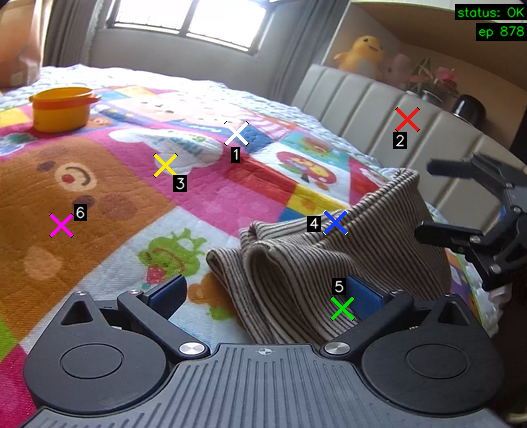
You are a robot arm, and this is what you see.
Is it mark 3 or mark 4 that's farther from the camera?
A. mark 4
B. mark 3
B
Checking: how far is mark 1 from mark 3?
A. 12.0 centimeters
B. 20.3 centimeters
B
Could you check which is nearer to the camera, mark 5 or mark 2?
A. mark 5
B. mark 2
A
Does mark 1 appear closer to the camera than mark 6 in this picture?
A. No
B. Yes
A
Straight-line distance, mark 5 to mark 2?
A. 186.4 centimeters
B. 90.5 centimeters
B
